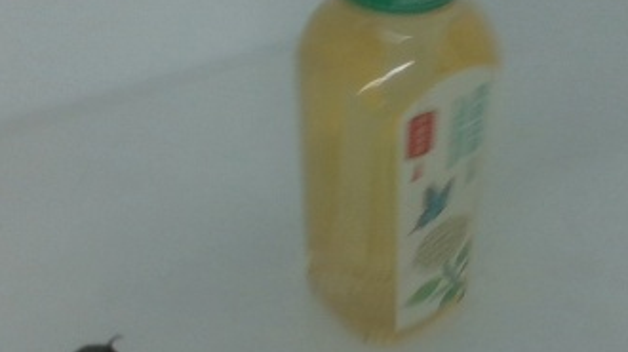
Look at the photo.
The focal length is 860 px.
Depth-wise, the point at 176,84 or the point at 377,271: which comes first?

The point at 377,271

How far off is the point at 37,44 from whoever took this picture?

46.2 cm

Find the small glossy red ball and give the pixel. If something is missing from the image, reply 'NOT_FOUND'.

NOT_FOUND

